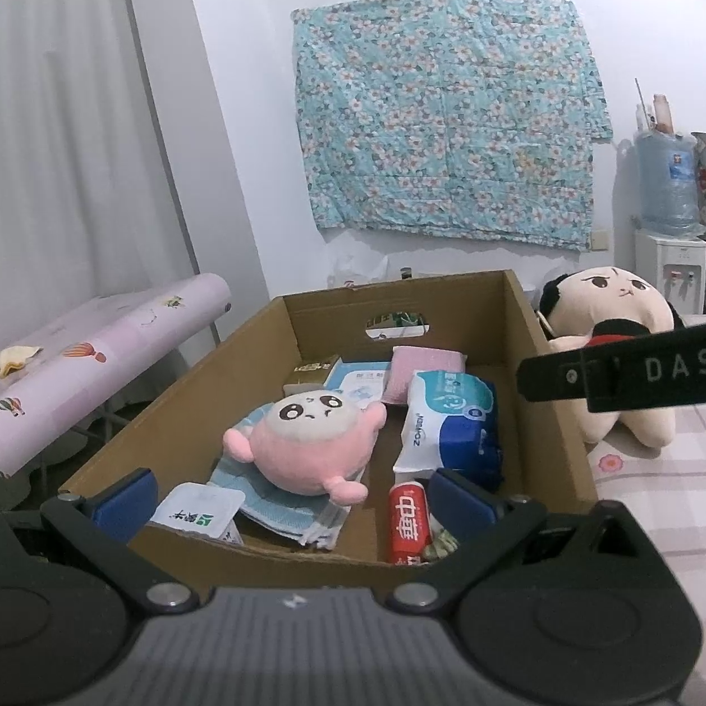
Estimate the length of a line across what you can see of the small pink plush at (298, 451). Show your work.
Actual size ≈ 7.9 cm
Opposite edges: (289, 491), (313, 391)
Apparent size = √((313 - 289)² + (491 - 391)²) = 103 px
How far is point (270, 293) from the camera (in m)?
1.49
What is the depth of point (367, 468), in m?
0.34
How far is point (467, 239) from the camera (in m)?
1.60
